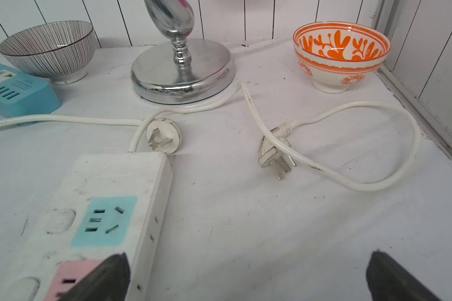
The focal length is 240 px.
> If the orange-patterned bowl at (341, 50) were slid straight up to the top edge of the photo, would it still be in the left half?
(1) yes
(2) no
2
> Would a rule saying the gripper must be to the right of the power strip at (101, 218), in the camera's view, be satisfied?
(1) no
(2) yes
2
